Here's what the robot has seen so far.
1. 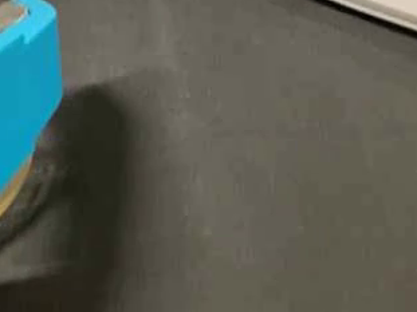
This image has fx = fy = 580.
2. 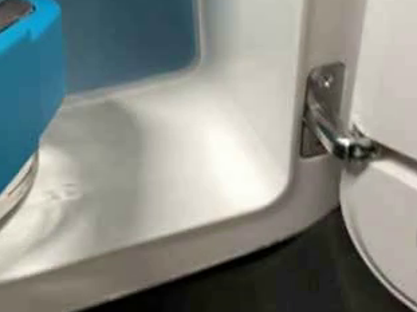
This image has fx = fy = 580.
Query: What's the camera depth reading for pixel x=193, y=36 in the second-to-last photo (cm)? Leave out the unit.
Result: 24.2
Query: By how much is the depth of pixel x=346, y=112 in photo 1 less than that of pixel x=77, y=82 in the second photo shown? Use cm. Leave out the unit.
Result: 3.9
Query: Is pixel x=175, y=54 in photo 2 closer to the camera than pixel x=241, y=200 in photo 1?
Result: no
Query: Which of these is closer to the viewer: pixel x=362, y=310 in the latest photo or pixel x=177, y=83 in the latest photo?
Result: pixel x=362, y=310 in the latest photo
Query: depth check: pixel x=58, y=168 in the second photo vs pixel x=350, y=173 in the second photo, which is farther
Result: pixel x=58, y=168 in the second photo
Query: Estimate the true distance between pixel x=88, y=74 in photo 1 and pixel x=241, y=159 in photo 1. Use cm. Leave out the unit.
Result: 7.4
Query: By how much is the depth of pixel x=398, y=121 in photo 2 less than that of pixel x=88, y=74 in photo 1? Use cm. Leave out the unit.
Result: 6.8
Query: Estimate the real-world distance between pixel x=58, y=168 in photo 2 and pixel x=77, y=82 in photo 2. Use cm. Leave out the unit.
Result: 5.0
